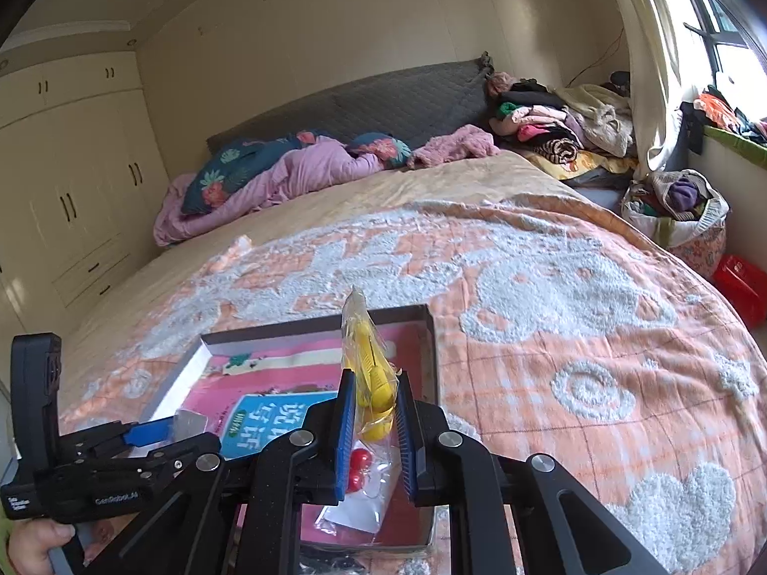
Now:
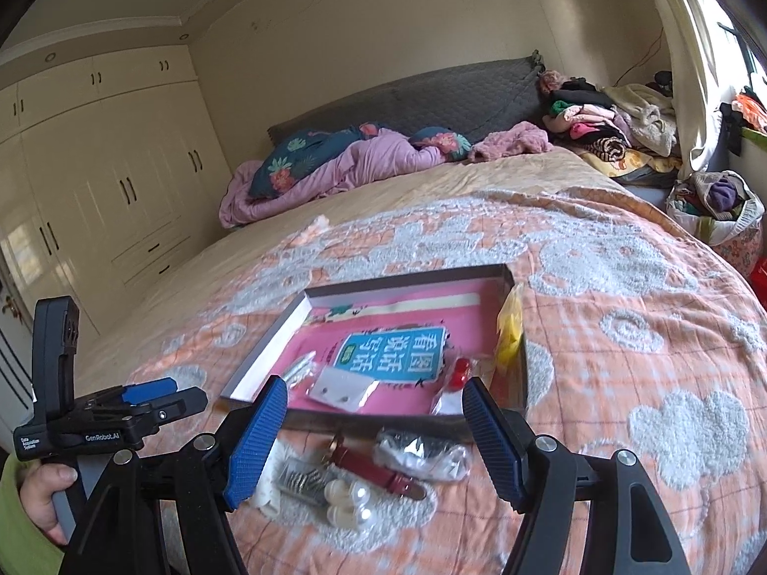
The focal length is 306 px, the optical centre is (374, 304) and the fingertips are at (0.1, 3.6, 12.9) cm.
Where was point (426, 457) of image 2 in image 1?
[311, 574]
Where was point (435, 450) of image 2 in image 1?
[321, 567]
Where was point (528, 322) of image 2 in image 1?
[454, 385]
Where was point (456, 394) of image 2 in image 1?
[348, 498]
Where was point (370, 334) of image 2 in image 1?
[264, 397]
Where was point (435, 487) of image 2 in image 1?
out of view
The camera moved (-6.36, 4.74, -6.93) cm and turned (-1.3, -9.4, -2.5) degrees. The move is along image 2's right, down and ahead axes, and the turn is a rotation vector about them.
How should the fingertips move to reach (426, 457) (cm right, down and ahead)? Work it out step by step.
Same point in image 1: (311, 574)
Lens distortion: too large to triangulate
Depth ≈ 20.2 cm
Right of the camera ≈ 3.8 cm
Down from the camera ≈ 11.2 cm
Offset = (right, down, depth) - fingertips = (3.8, 11.2, 20.2) - (0.1, 3.6, 12.9) = (3.7, 7.6, 7.3) cm
Would closing now pinch that exact spot? no
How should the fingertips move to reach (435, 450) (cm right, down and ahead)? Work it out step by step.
Same point in image 1: (321, 567)
Lens distortion: too large to triangulate
Depth ≈ 20.4 cm
Right of the camera ≈ 4.5 cm
Down from the camera ≈ 10.8 cm
Offset = (right, down, depth) - fingertips = (4.5, 10.8, 20.4) - (0.1, 3.6, 12.9) = (4.4, 7.2, 7.5) cm
Would closing now pinch that exact spot? no
